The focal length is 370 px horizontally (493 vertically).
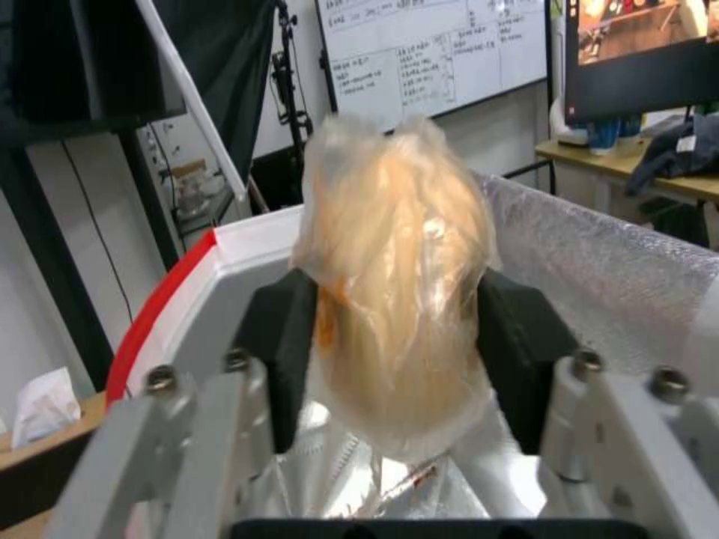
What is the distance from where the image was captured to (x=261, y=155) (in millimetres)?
2581

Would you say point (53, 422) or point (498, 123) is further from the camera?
point (498, 123)

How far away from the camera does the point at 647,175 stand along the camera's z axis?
973 mm

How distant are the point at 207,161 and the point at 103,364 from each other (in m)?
1.76

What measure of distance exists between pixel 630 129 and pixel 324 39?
5.401 feet

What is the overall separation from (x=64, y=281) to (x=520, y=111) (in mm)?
2879

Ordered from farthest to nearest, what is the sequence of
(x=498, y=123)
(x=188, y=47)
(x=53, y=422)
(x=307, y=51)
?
1. (x=498, y=123)
2. (x=307, y=51)
3. (x=188, y=47)
4. (x=53, y=422)

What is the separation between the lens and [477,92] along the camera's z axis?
2.46m

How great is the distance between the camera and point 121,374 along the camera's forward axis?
21.0cm

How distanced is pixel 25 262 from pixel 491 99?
100.21 inches

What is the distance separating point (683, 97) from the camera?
949 mm

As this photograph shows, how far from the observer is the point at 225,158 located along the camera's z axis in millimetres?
1068

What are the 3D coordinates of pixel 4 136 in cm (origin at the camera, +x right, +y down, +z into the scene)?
(-61.7, -17.4, 62.2)

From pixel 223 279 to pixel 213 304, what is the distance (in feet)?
0.07

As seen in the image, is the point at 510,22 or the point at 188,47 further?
the point at 510,22

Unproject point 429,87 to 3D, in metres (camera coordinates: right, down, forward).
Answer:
(0.446, -0.902, 2.369)

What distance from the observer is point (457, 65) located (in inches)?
93.30

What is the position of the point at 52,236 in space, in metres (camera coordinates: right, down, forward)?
(-0.611, -0.050, 0.710)

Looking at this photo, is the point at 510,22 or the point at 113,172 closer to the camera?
the point at 113,172

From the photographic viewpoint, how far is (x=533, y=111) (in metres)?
2.78

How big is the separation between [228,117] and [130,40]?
29.0 cm

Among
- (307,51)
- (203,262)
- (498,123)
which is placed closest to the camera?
(203,262)

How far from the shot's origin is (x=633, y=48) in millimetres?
971
